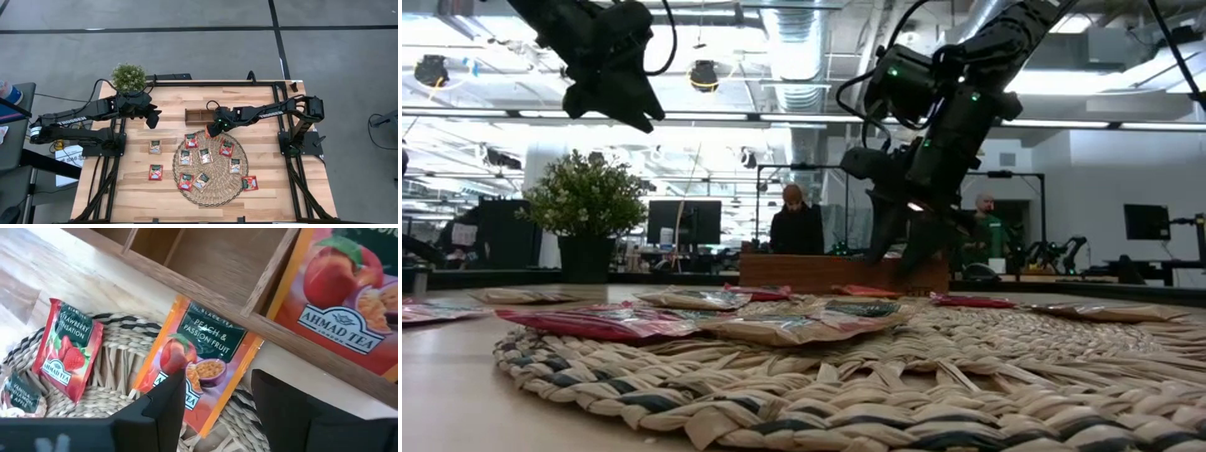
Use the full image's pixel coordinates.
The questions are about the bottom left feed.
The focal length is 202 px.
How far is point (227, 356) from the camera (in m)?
0.13
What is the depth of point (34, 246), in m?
0.21
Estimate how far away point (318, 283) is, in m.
0.09
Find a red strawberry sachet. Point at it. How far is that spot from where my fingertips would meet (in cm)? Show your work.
Where the fingertips would meet: pixel (219, 376), depth ≈ 10.9 cm
Red strawberry sachet: pixel (65, 346), depth ≈ 17.4 cm
Ahead = object depth − fingertip depth = 17.4 − 10.9 = 6.5 cm
Right of the fingertips ≈ -12.7 cm
Down from the fingertips ≈ -1.5 cm
Straight-line distance = √(ahead² + right² + down²) = √(6.5² + (-12.7)² + (-1.5)²) = 14.3 cm
